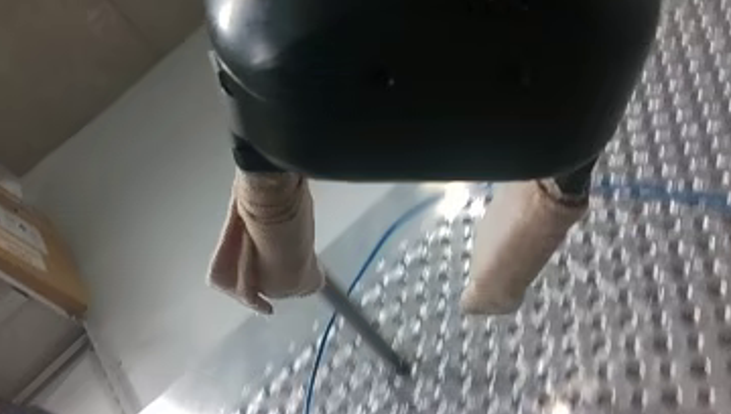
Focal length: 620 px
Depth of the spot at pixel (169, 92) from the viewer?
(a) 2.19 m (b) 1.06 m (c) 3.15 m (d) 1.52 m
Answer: a
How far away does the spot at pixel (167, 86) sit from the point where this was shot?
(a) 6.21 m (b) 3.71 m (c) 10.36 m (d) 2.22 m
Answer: d
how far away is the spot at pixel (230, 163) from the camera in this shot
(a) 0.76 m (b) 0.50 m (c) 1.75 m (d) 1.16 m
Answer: c
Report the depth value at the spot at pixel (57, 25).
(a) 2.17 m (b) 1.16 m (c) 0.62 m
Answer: a
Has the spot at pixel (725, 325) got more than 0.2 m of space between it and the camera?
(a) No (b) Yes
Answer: b
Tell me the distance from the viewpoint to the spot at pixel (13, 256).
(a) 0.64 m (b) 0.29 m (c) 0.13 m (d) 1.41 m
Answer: d
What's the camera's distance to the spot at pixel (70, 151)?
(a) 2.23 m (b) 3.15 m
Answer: a
